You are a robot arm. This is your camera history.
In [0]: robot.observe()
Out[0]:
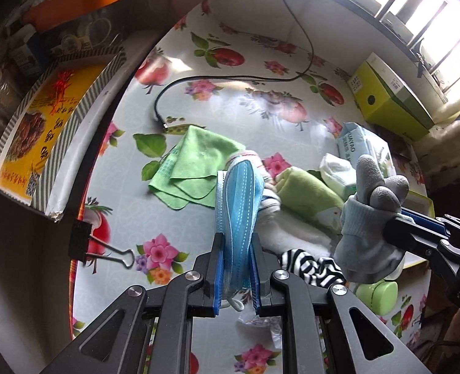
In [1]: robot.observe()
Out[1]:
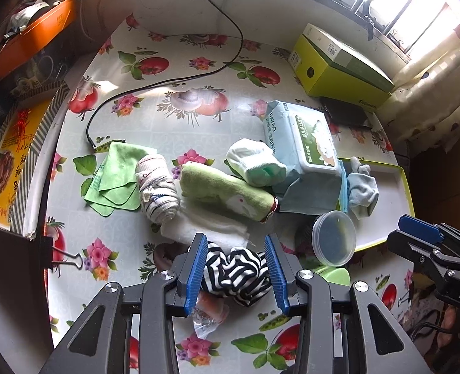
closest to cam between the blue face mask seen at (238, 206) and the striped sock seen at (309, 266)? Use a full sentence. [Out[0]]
Looking at the blue face mask seen at (238, 206) and the striped sock seen at (309, 266), what sits nearer the lens is the blue face mask.

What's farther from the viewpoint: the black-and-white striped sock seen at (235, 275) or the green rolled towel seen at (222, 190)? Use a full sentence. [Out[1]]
Measured from the camera, the farther of the black-and-white striped sock seen at (235, 275) and the green rolled towel seen at (222, 190) is the green rolled towel.

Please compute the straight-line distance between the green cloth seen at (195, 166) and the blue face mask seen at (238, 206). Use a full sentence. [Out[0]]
Taking depth into account, the green cloth seen at (195, 166) and the blue face mask seen at (238, 206) are 0.137 m apart.

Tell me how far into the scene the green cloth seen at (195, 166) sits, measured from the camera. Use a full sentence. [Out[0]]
Looking through the camera, the green cloth seen at (195, 166) is about 0.226 m away.

